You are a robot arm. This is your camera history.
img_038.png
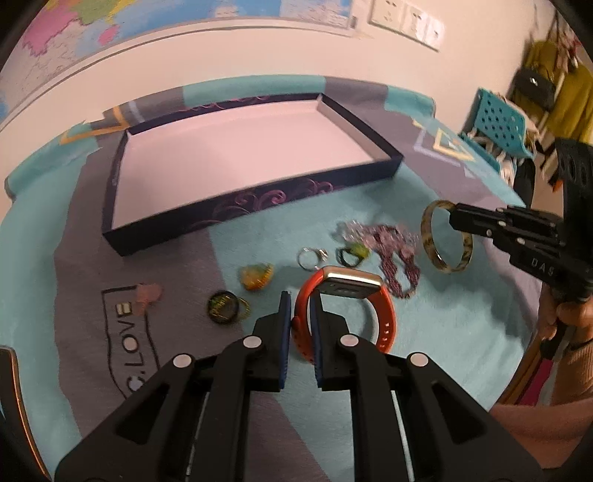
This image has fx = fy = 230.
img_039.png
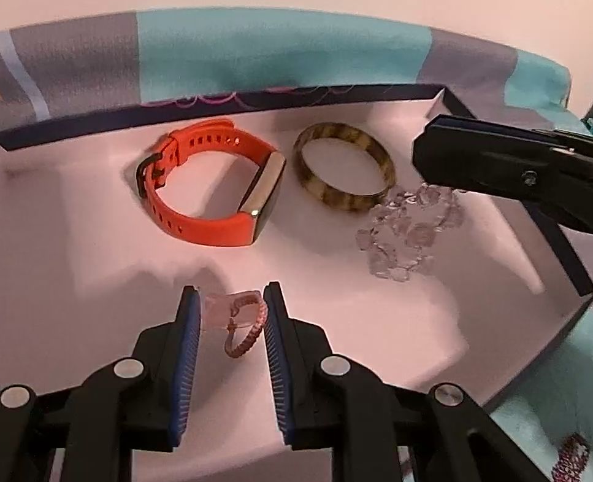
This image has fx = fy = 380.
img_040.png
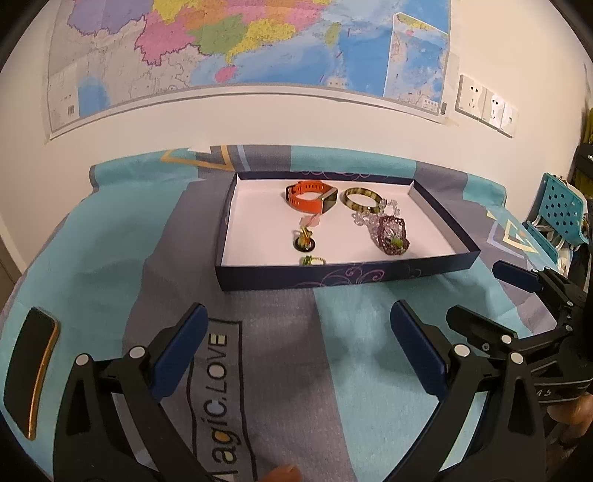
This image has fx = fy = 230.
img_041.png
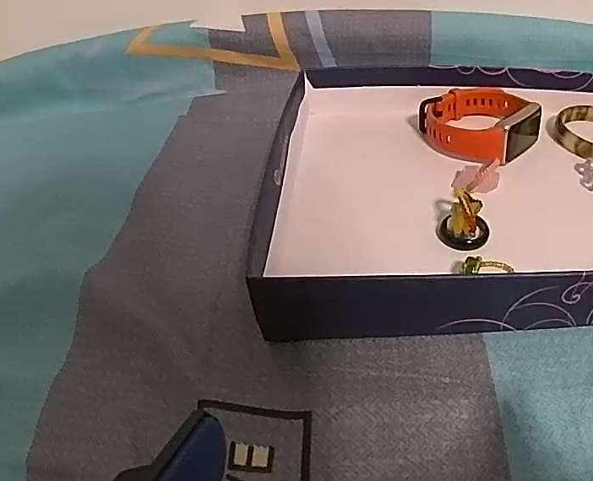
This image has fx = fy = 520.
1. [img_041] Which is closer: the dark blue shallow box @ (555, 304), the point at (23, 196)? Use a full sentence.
When the dark blue shallow box @ (555, 304) and the point at (23, 196) are compared by distance to the camera, the closer is the dark blue shallow box @ (555, 304).
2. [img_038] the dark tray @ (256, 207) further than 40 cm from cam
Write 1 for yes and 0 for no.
0
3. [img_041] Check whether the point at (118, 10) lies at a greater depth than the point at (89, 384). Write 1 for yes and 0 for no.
1
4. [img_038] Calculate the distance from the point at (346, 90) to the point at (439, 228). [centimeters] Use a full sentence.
The straight-line distance between the point at (346, 90) and the point at (439, 228) is 34.2 cm.
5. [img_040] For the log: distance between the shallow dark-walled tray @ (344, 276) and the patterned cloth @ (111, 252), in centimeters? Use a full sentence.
In the real scene, the shallow dark-walled tray @ (344, 276) and the patterned cloth @ (111, 252) are separated by 26.3 cm, point to point.
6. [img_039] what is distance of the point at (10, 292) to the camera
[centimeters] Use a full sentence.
The distance between the lens and the point at (10, 292) is 12.4 cm.
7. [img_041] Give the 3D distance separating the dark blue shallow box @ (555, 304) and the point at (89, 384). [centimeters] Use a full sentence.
The Euclidean distance from the dark blue shallow box @ (555, 304) to the point at (89, 384) measures 17.7 cm.
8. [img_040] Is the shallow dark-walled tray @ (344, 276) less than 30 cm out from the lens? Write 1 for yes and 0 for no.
1
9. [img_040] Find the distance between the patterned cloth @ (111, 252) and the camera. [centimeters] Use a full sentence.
The patterned cloth @ (111, 252) appears at a camera distance of 20.2 cm.
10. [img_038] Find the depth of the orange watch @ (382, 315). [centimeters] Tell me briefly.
The depth of the orange watch @ (382, 315) is 13.4 cm.
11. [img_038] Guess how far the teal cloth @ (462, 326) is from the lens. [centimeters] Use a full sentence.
From where the picture was taken, the teal cloth @ (462, 326) is about 14.7 cm away.
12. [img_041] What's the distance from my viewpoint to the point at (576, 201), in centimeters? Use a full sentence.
In camera coordinates, the point at (576, 201) has a depth of 23.1 cm.
